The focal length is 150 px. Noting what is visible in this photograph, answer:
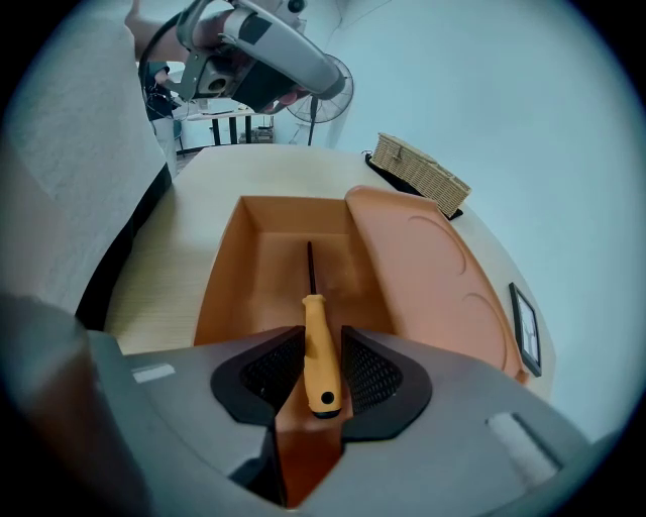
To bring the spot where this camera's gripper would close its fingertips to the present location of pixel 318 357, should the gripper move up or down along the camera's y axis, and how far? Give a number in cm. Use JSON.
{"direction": "down", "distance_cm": 2.0}

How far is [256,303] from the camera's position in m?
0.135

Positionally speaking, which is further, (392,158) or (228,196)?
(392,158)

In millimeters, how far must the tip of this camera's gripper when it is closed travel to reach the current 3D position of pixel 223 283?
80

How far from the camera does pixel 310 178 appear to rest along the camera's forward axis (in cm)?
31.5

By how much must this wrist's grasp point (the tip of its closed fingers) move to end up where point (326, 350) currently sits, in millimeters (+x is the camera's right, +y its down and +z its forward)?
(9, 14, -11)

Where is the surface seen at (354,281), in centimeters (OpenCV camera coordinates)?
(3.4, 3.0, 16.8)

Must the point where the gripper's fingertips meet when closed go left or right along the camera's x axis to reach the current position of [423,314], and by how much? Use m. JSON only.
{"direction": "right", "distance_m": 0.076}

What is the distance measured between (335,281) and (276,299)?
0.215ft

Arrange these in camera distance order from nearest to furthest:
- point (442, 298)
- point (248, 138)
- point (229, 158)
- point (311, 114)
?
point (442, 298) → point (229, 158) → point (311, 114) → point (248, 138)

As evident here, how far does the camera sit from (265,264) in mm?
161

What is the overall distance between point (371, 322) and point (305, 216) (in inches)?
5.38

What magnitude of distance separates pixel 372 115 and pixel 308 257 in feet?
4.806

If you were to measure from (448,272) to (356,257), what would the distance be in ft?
0.324

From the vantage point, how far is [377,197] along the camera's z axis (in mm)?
162

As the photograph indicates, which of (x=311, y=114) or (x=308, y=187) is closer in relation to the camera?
(x=308, y=187)

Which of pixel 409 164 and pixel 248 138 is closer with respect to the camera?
pixel 409 164

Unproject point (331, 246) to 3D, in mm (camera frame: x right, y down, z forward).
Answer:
(9, -9, 190)

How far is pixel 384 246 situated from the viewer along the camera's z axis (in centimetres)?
12.4

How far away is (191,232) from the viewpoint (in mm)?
173

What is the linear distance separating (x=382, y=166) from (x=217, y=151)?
510 millimetres

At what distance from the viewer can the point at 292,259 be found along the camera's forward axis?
170 mm

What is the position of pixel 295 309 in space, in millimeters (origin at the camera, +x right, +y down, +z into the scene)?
(-28, 52, 138)

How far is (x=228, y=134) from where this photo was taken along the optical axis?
6.231 ft

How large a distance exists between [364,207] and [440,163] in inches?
31.62

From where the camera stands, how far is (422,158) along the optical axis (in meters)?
0.319

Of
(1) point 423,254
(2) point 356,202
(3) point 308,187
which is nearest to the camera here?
(1) point 423,254
